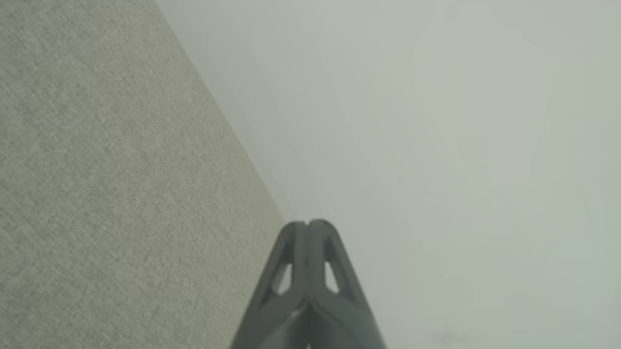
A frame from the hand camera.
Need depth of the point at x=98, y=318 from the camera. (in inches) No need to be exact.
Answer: 8
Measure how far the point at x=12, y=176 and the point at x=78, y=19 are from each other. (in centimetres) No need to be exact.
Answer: 11
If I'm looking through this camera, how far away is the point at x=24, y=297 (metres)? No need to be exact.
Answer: 0.17
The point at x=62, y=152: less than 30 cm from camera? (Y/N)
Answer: Y
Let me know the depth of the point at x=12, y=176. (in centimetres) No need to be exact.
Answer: 18
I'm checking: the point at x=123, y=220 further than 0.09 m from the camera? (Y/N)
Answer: Y
